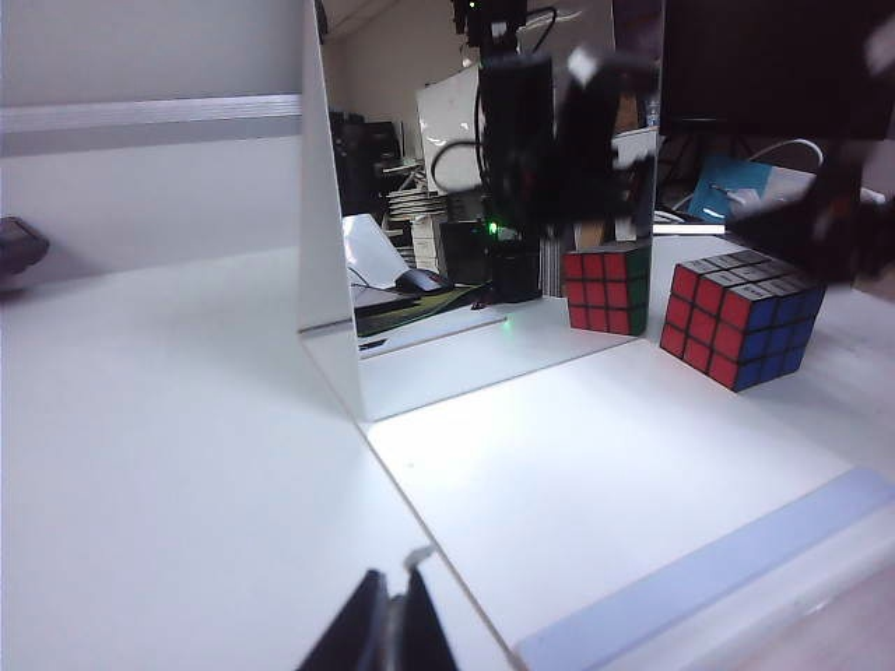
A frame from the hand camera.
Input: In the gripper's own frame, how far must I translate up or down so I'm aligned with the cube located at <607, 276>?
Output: down: 7.5 cm
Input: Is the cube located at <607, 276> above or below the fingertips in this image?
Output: above
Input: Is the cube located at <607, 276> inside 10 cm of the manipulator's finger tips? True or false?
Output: false
